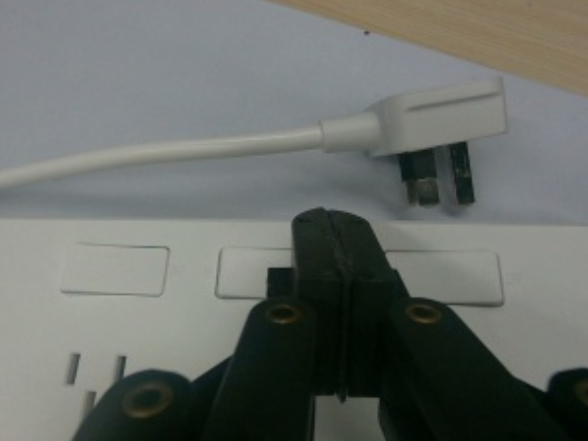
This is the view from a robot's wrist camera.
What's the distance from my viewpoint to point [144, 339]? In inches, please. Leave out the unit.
4.4
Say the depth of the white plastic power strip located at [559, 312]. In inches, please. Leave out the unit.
4.2
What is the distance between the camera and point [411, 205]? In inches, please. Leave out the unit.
5.7
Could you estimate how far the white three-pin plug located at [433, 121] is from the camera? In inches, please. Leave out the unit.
4.6
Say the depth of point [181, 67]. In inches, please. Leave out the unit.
7.0
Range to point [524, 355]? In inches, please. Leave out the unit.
4.1
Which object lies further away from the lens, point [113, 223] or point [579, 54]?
point [579, 54]
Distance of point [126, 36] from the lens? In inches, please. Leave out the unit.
7.4
